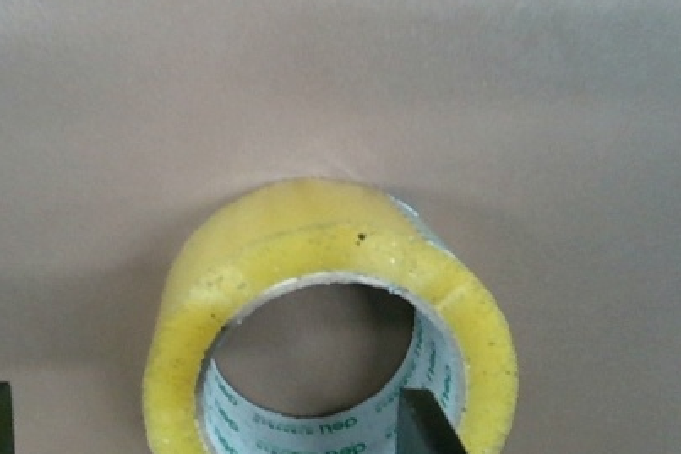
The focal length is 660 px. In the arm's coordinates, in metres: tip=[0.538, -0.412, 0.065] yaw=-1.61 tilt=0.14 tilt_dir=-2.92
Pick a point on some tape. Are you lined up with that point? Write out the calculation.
Tape: at (208, 340)
Where the gripper would land: (207, 383)
Gap right in the picture ≈ 0.000 m
Gap up in the picture ≈ 0.014 m
Picture right, in the arm's axes = (cos(yaw), sin(yaw)) = (cos(-1.61), sin(-1.61)) = (-0.039, -0.999)
Picture up, in the arm's axes = (-sin(yaw), cos(yaw)) = (0.999, -0.039)
Move = gap right * picture right + gap up * picture up = 0.000 * (-0.039, -0.999) + 0.014 * (0.999, -0.039) = (0.014, -0.001) m
Goal = tip + move = (0.538, -0.412) + (0.014, -0.001) = (0.552, -0.413) m
Length of the move = sqrt(0.014^2 + (-0.001)^2) = 0.014 m
Lined up (within 0.02 m)? 0.014 < 0.02, so yes
